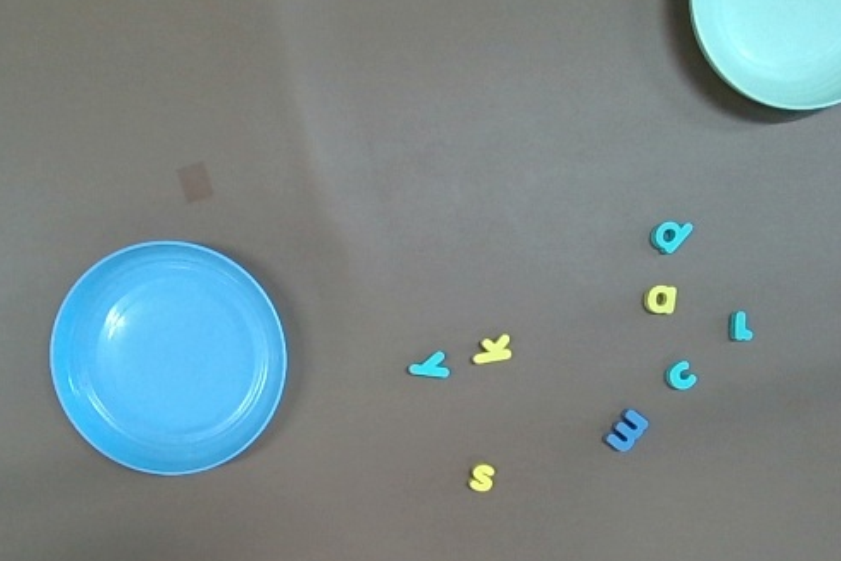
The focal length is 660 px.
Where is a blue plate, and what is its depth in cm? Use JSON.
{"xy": [168, 334], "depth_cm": 57.5}
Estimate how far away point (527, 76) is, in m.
0.563
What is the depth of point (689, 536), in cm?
61.8
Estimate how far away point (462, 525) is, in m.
0.610
